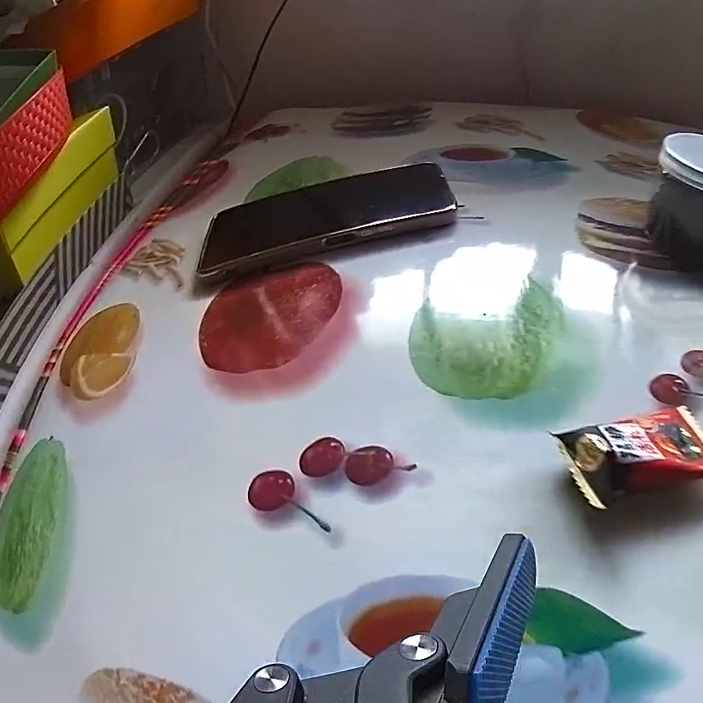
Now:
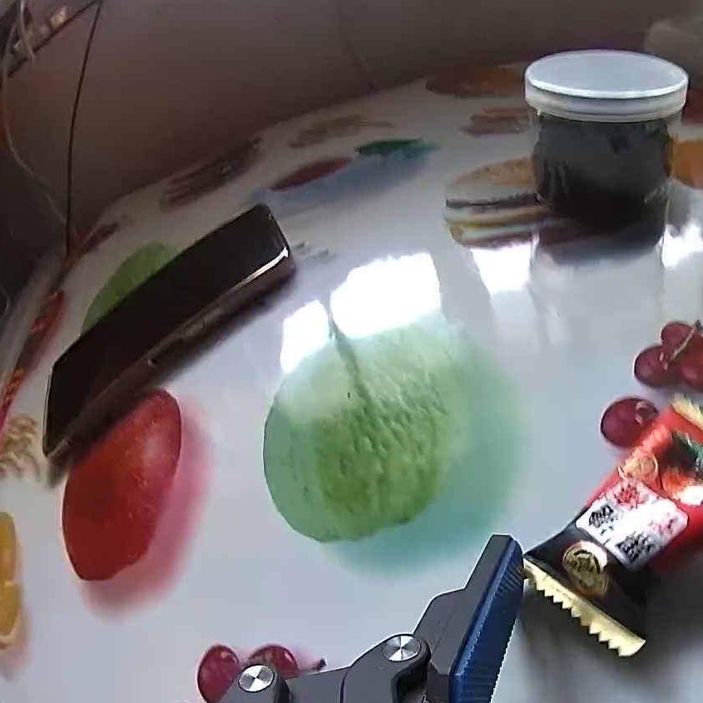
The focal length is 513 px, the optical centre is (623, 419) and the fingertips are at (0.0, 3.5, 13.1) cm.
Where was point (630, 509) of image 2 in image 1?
[631, 436]
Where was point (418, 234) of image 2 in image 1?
[553, 229]
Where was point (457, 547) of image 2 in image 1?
[534, 423]
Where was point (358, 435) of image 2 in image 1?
[485, 339]
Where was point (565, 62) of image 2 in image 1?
[692, 140]
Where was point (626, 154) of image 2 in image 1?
out of view
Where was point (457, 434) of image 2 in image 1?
[553, 359]
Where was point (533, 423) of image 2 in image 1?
[606, 367]
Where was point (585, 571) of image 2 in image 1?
[589, 451]
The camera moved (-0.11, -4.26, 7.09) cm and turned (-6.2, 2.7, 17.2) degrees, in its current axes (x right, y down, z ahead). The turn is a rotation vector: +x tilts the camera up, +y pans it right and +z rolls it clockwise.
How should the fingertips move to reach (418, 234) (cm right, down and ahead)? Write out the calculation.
In image 1: (553, 229)
Lens distortion: too large to triangulate
Depth by eye ~ 20.0 cm
Right of the camera ~ -8.9 cm
Down from the camera ~ -8.1 cm
Offset = (right, down, depth) - fingertips = (-8.9, -8.1, 20.0) - (0.0, 3.5, 13.1) = (-8.9, -11.6, 6.9) cm
Between the fingers? no
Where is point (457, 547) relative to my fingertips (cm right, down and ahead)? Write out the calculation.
In image 1: (534, 423)
Lens distortion: small
With the camera's turn undone = (534, 423) rotated by (6.2, -2.7, -17.2) degrees = (506, 398)
Disparity in y = 398 - 547 = -149 px
Pixels from centre = 398 - 419 = -21 px
Depth = (focal length * move down - pixels from centre * move ahead) / disparity = (513 * (-4.26) - (-21) * 7.09) / (-149) = (-2185.38 - (-148.89)) / (-149) = -2036.49 / (-149) = 13.7 cm
Right of the camera ~ -4.7 cm
Down from the camera ~ 3.6 cm
Offset = (right, down, depth) - fingertips = (-4.7, 3.6, 13.7) - (0.0, 3.5, 13.1) = (-4.7, 0.1, 0.6) cm
Between the fingers? maybe
